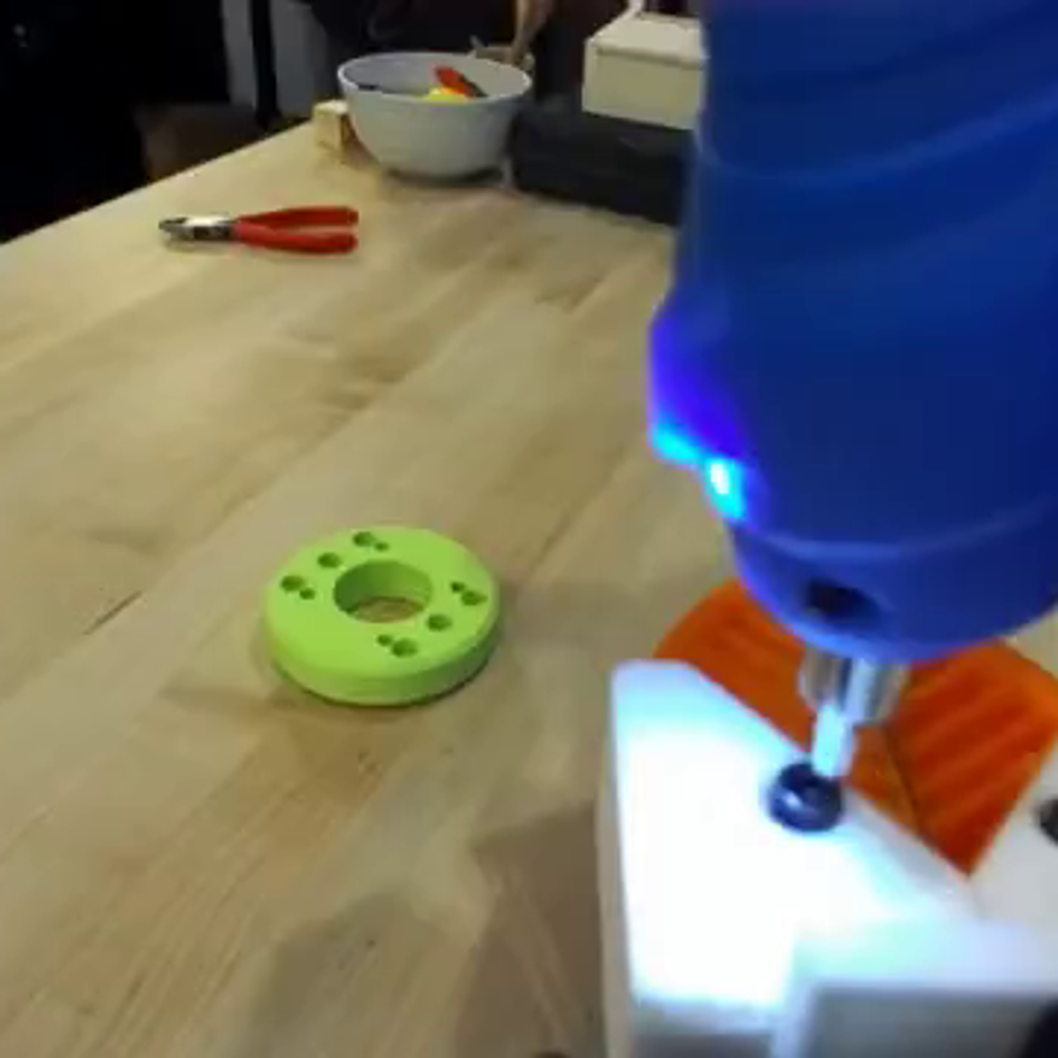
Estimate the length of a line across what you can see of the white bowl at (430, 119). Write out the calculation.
Actual size ~ 12.6 cm
Edge pixels: (349, 111), (513, 120)
Apparent size = sqrt((513 - 349)**2 + (120 - 111)**2) = 164 px
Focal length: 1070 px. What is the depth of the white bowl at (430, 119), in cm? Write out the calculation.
Depth = focal length * actual size / apparent size = 1070 * 12.6 / 164 = 82.2 cm
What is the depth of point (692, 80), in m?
0.789
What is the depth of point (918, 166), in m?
0.090
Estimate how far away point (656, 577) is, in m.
0.462
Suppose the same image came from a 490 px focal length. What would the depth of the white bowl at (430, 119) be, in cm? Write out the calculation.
Depth = focal length * actual size / apparent size = 490 * 12.6 / 164 = 37.6 cm
